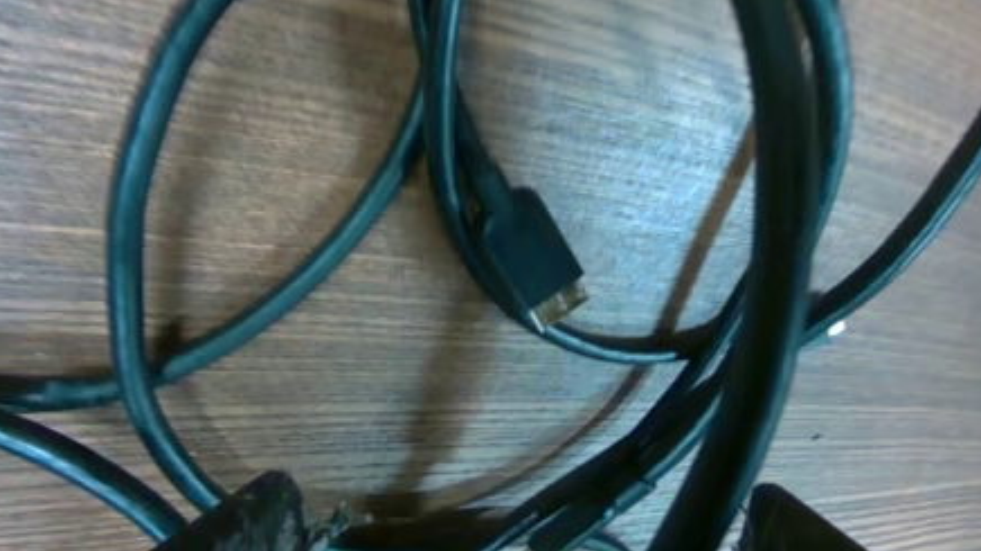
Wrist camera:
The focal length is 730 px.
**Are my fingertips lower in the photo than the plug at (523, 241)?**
yes

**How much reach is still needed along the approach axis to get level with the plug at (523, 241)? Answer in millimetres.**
66

